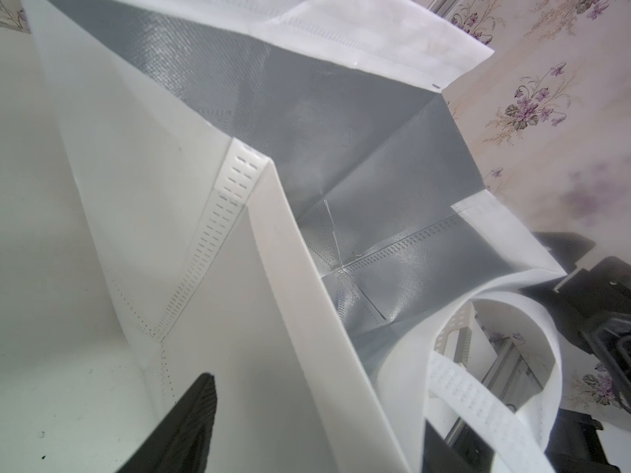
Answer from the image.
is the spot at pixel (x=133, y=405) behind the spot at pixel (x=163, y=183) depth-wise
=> Yep
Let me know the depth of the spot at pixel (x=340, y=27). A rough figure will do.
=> About 5 in
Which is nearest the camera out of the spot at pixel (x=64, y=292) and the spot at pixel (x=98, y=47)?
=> The spot at pixel (x=98, y=47)
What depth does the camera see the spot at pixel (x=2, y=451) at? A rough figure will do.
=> About 7 in
